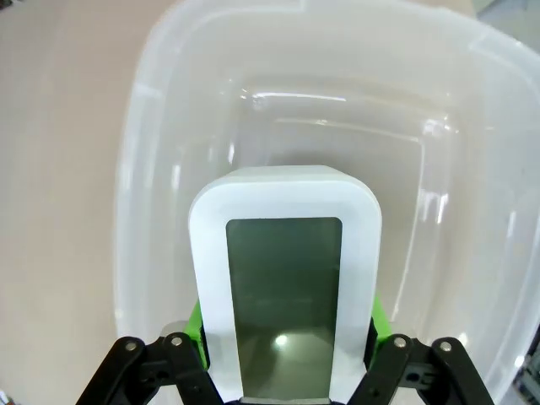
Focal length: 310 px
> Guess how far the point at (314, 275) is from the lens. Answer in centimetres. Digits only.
10.1
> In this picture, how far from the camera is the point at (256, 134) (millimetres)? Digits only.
206
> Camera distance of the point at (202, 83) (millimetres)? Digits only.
204
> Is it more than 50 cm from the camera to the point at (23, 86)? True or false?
false
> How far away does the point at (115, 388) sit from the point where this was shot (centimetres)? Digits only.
7.4
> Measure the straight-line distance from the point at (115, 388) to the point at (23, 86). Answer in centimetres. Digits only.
30.5
